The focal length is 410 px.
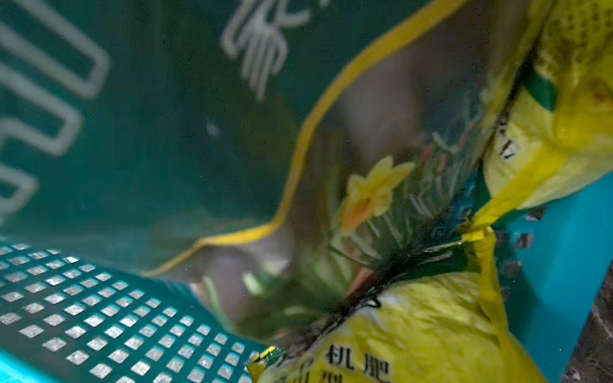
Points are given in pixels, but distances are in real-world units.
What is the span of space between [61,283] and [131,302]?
0.034m

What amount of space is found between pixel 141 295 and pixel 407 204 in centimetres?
15.8

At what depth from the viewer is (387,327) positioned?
100mm

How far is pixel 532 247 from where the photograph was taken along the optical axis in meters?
0.153

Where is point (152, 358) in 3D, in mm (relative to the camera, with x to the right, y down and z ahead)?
(-66, 67, 164)

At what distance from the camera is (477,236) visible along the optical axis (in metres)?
0.142

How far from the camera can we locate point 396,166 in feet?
0.297

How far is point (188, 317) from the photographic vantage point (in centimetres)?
21.1

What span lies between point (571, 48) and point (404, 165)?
5.8cm

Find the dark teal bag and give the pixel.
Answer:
(14,24)

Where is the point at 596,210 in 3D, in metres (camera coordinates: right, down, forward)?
(0.094, 0.007, 0.144)

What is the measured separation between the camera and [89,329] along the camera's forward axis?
0.530 feet

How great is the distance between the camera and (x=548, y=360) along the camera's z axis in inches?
5.40

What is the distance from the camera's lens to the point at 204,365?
0.586ft

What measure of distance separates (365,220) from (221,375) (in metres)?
0.120
